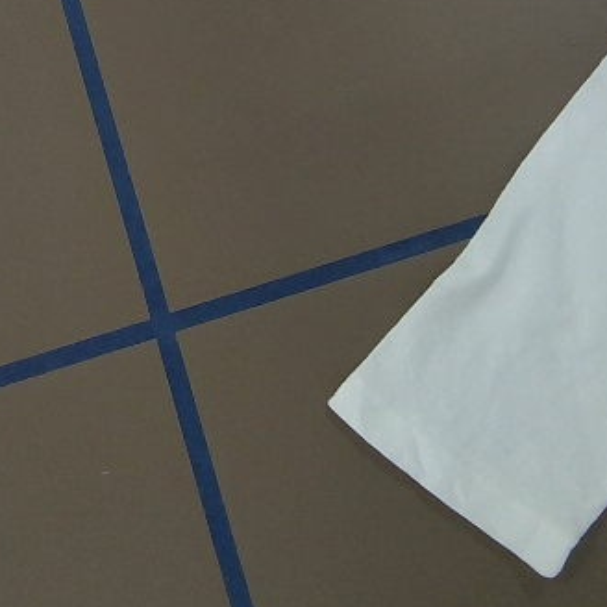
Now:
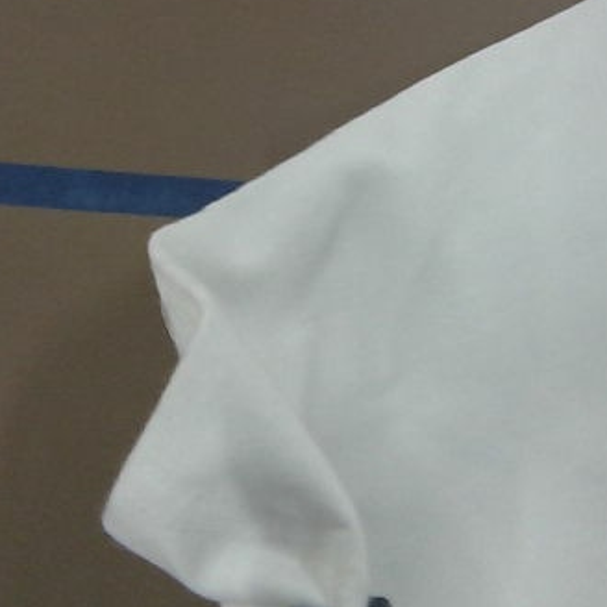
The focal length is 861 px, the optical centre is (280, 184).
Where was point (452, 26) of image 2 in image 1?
[506, 123]
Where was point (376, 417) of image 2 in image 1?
[550, 299]
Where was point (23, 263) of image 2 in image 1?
[374, 296]
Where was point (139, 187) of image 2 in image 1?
[407, 245]
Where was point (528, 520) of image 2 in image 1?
out of view
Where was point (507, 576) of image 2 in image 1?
out of view
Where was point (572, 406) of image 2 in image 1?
out of view
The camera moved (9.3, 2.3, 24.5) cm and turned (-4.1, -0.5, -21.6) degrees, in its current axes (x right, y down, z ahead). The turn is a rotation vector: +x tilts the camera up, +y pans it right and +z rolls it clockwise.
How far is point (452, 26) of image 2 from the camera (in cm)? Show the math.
Match in image 1: (506, 123)
Lens distortion: small
Without the rotation = (506, 123) rotated by (4.1, 0.5, 21.6) degrees = (533, 152)
Parallax in y = 152 − 26 = 126 px
Pixels from centre = 152 − 184 = -32 px
Depth = (focal length × move down − pixels from centre × move ahead) ÷ parallax = (861 × 2.3 − (-32) × 24.5) ÷ 126 = (1980.3 − (-784)) ÷ 126 = 2764.3 ÷ 126 = 21.9 cm
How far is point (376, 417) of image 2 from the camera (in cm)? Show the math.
Match in image 1: (550, 299)
Lens distortion: small
Without the rotation = (550, 299) rotated by (4.1, 0.5, 21.6) degrees = (506, 330)
Parallax in x = 506 − 376 = 130 px
Pixels from centre = 506 − 280 = 226 px
Depth = (focal length × move right − pixels from centre × move ahead) ÷ parallax = (861 × 9.3 − 226 × 24.5) ÷ 130 = (8007.3 − 5537) ÷ 130 = 2470.3 ÷ 130 = 19.0 cm
